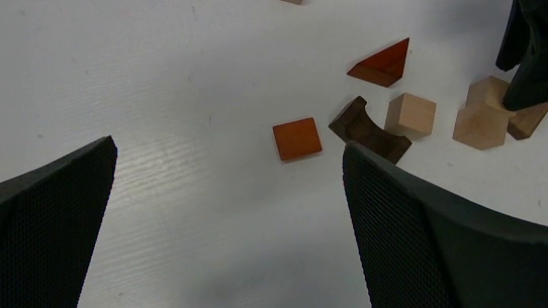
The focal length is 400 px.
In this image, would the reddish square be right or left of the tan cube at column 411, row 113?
left
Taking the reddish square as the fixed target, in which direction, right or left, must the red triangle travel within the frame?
left
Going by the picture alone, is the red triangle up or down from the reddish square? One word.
up
